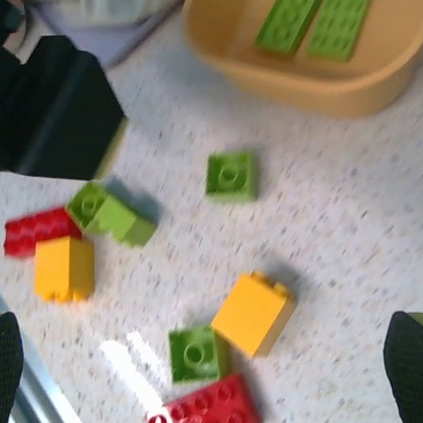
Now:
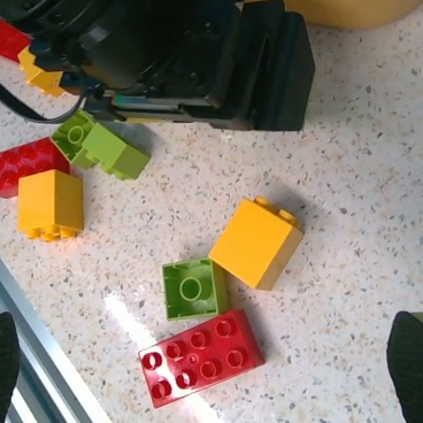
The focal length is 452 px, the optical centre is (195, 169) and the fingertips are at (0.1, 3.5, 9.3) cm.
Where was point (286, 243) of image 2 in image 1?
[281, 314]
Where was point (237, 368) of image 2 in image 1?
out of view
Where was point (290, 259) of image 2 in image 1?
[284, 326]
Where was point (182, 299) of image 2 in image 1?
[186, 364]
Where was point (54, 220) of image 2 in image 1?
[68, 284]
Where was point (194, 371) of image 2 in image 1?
out of view
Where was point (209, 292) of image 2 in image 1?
[211, 358]
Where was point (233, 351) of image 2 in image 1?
[233, 414]
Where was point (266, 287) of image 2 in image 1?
[263, 354]
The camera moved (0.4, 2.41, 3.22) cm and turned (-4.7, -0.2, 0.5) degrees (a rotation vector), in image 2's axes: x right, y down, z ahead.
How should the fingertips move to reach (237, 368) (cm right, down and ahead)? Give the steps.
Match in image 1: out of view, so can't triangulate
Depth ≈ 23.3 cm
Right of the camera = (x − centre x) × depth ÷ focal length = (237 − 195) × 23.3 ÷ 452 = 2.2 cm
Down from the camera = (y − centre y) × depth ÷ focal length = (368 − 169) × 23.3 ÷ 452 = 10.3 cm
From the fingertips = (right, down, depth) − fingertips = (2.2, 10.3, 23.3) − (0.1, 3.5, 9.3) = (2.1, 6.8, 14.0) cm
Between the fingers? no
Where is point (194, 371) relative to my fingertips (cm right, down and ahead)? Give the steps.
Match in image 1: out of view, so can't triangulate
Depth ≈ 24.3 cm
Right of the camera = (x − centre x) × depth ÷ focal length = (194 − 195) × 24.3 ÷ 452 = -0.1 cm
Down from the camera = (y − centre y) × depth ÷ focal length = (371 − 169) × 24.3 ÷ 452 = 10.9 cm
From the fingertips = (right, down, depth) − fingertips = (-0.1, 10.9, 24.3) − (0.1, 3.5, 9.3) = (-0.2, 7.4, 15.0) cm
Between the fingers? no
